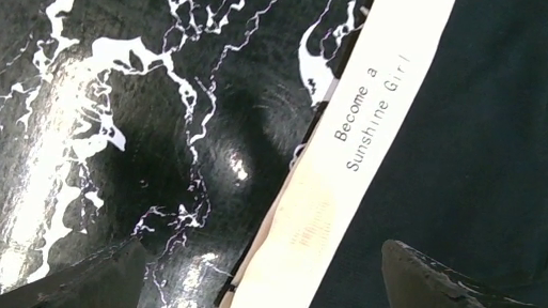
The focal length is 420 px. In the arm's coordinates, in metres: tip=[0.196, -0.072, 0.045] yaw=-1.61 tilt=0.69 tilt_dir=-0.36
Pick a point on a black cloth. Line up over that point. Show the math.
Black cloth: at (490, 182)
Spot straight below the gripper: (245, 220)
Gap right in the image ≈ 0.128 m
Gap up in the image ≈ 0.013 m
Image right, in the arm's axes = (cos(yaw), sin(yaw)) = (cos(-1.61), sin(-1.61)) = (-0.039, -0.999)
Image up, in the arm's axes = (-sin(yaw), cos(yaw)) = (0.999, -0.039)
Move = gap right × image right + gap up × image up = 0.128 × (-0.039, -0.999) + 0.013 × (0.999, -0.039) = (0.008, -0.128) m
New position = tip + move = (0.196, -0.072) + (0.008, -0.128) = (0.204, -0.200) m
Distance to move = √(0.008² + (-0.128)²) = 0.128 m
Lined up before the move (within 0.02 m)? 0.128 ≥ 0.02, so no
